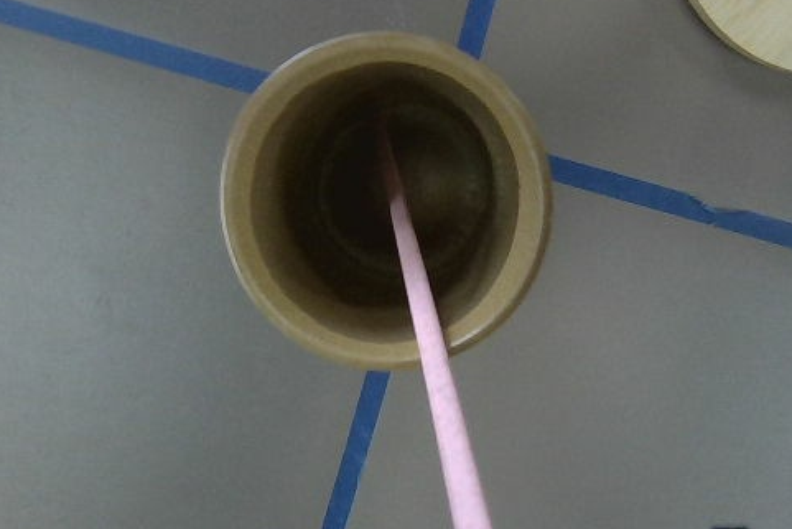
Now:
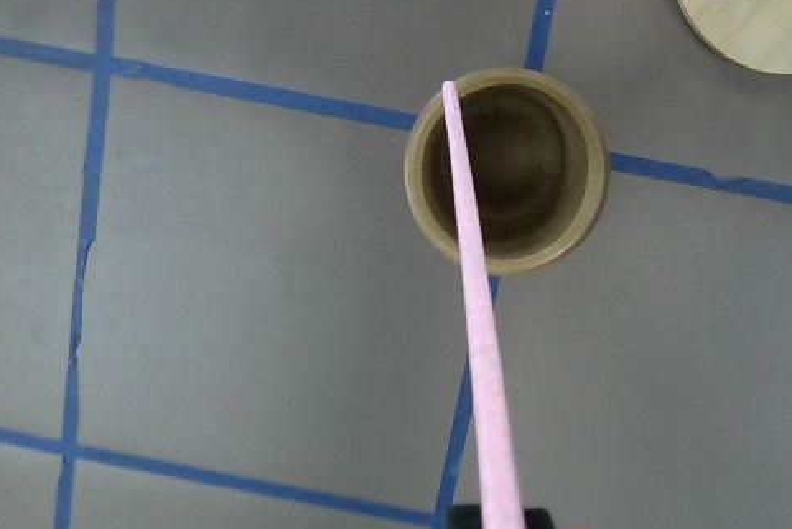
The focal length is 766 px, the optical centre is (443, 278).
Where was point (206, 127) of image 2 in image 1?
[7, 74]
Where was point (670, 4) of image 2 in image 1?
out of view
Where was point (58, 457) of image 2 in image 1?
out of view
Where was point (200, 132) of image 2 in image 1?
out of view
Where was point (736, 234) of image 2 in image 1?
[727, 286]
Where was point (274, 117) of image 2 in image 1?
[105, 69]
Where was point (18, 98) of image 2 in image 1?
out of view
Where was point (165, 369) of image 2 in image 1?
out of view
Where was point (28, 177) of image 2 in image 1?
out of view
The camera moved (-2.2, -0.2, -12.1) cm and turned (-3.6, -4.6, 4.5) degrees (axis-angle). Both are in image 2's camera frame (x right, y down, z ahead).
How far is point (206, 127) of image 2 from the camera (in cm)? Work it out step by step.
Same point in image 1: (7, 74)
Lens distortion: small
Without the rotation = (7, 74) rotated by (3.6, 4.6, -4.5) degrees = (63, 63)
Shift in x = 63 - 206 = -143 px
Pixels from centre = 63 - 443 = -380 px
Depth = (focal length * move right - pixels from centre * move ahead) / shift = (766 * (-2.2) - (-380) * (-12.1)) / (-143) = (-1685.2 - 4598) / (-143) = -6283.2 / (-143) = 43.9 cm
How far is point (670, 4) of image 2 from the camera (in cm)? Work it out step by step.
Same point in image 1: out of view, so can't triangulate
Depth: about 40.4 cm
